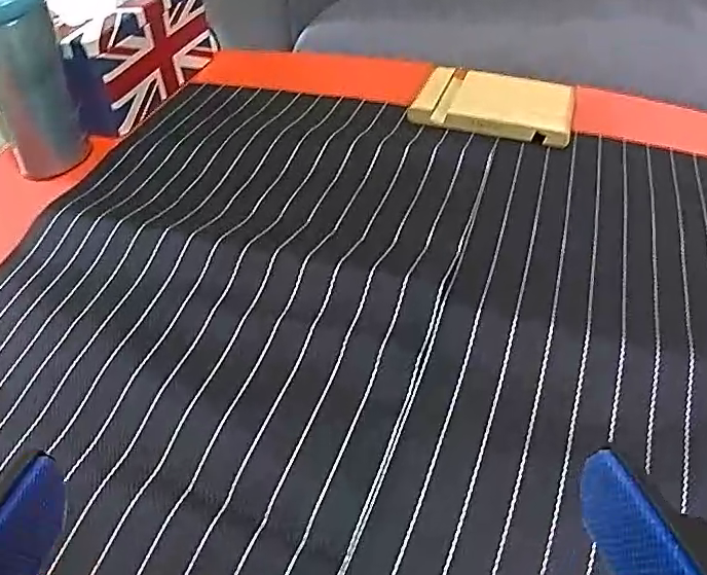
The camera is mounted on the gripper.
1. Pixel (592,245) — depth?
0.379 metres
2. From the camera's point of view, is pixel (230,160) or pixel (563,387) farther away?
pixel (230,160)
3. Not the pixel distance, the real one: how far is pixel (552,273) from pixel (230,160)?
0.251 metres
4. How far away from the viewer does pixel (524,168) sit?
0.441 metres
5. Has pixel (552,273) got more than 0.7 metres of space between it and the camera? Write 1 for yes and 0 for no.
0
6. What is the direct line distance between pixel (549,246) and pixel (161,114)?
0.357 metres
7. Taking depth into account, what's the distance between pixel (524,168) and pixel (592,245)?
0.090 metres
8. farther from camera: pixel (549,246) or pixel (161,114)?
pixel (161,114)
